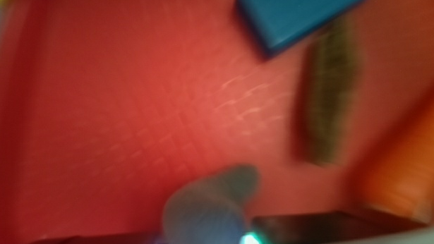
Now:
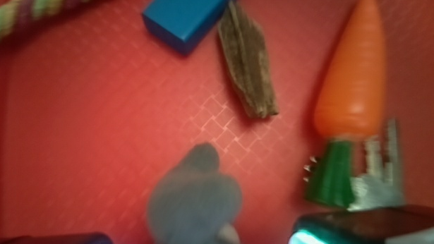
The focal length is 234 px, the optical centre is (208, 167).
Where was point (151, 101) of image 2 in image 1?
[211, 97]
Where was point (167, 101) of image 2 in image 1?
[228, 105]
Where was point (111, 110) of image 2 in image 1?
[164, 91]
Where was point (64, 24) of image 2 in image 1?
out of view
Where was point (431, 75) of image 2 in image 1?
out of view
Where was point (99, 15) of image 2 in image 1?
out of view
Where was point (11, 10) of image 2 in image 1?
out of view
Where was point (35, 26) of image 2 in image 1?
out of view
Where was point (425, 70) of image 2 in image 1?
out of view
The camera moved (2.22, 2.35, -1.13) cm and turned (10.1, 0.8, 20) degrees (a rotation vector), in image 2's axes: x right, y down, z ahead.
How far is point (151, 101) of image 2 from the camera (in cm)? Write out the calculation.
In image 1: (211, 97)
Lens distortion: small
With the camera's turn undone = (211, 97) rotated by (-10.1, -0.8, -20) degrees = (191, 143)
Parallax in y = 143 - 101 = 42 px
Pixels from centre = 143 - 167 = -24 px
Depth = (focal length * move down - pixels from centre * move ahead) / parallax = (234 * 2.35 - (-24) * (-1.13)) / 42 = (549.9 - 27.12) / 42 = 522.78 / 42 = 12.4 cm
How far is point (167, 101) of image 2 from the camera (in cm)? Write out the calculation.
In image 1: (228, 105)
Lens distortion: small
With the camera's turn undone = (228, 105) rotated by (-10.1, -0.8, -20) degrees = (209, 144)
Parallax in y = 144 - 101 = 43 px
Pixels from centre = 144 - 167 = -23 px
Depth = (focal length * move down - pixels from centre * move ahead) / parallax = (234 * 2.35 - (-23) * (-1.13)) / 43 = (549.9 - 25.99) / 43 = 523.91 / 43 = 12.2 cm
